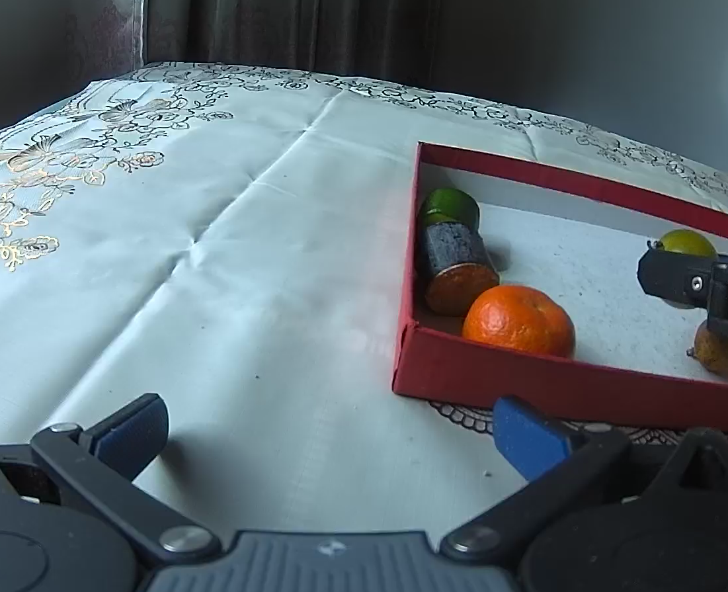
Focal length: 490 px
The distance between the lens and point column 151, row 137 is 35.8 cm.
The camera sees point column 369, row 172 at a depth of 33.7 cm.
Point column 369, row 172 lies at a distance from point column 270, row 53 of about 56.0 cm.
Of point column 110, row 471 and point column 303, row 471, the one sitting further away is point column 303, row 471.
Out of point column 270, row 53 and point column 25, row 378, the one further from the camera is point column 270, row 53.
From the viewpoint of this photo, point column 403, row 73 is 119.2 cm away.
